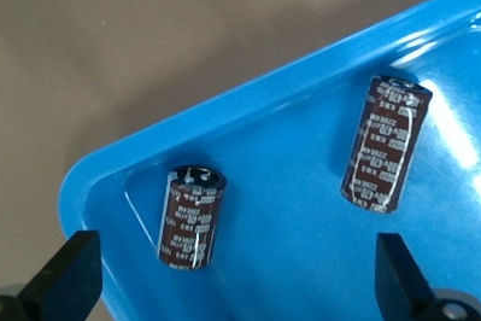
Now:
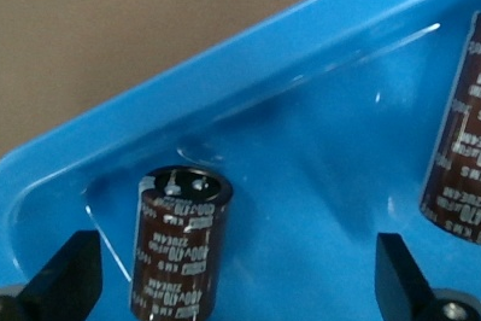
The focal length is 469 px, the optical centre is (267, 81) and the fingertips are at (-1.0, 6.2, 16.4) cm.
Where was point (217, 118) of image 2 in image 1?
[217, 136]
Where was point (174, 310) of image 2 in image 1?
[189, 256]
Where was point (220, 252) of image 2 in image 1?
[218, 218]
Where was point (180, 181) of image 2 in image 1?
[193, 175]
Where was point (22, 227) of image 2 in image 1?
[89, 203]
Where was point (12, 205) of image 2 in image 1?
[85, 189]
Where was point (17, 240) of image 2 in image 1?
[85, 211]
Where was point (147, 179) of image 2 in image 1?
[172, 173]
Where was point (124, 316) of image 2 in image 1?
[150, 266]
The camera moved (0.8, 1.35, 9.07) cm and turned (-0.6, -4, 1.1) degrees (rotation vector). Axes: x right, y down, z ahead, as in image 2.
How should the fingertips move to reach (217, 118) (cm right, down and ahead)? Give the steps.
In image 1: (217, 136)
Lens distortion: small
Without the rotation = (217, 136) rotated by (0.6, 4, -1.1) degrees = (251, 131)
Parallax in x = 251 − 217 = 34 px
Pixels from centre = 251 − 267 = -16 px
Depth = (focal length × move right − pixels from centre × move ahead) / parallax = (469 × 0.8 − (-16) × 9.07) / 34 = (375.2 − (-145.12)) / 34 = 520.32 / 34 = 15.3 cm
Right of the camera = (x − centre x) × depth / focal length = (217 − 267) × 15.3 / 469 = -1.6 cm
Down from the camera = (y − centre y) × depth / focal length = (118 − 81) × 15.3 / 469 = 1.2 cm
From the fingertips = (right, down, depth) − fingertips = (-1.6, 1.2, 15.3) − (-1.0, 6.2, 16.4) = (-0.6, -5.0, -1.1) cm
Between the fingers? no
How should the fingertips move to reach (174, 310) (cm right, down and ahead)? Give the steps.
In image 1: (189, 256)
Lens distortion: small
Without the rotation = (189, 256) rotated by (0.6, 4, -1.1) degrees = (226, 250)
Parallax in y = 250 − 310 = -60 px
Pixels from centre = 250 − 81 = 169 px
Depth = (focal length × move down − pixels from centre × move ahead) / parallax = (469 × 1.35 − 169 × 9.07) / (-60) = (633.15 − 1532.83) / (-60) = -899.68 / (-60) = 15.0 cm
Right of the camera = (x − centre x) × depth / focal length = (174 − 267) × 15.0 / 469 = -3.0 cm
Down from the camera = (y − centre y) × depth / focal length = (310 − 81) × 15.0 / 469 = 7.3 cm
From the fingertips = (right, down, depth) − fingertips = (-3.0, 7.3, 15.0) − (-1.0, 6.2, 16.4) = (-2.0, 1.1, -1.4) cm
Between the fingers? yes
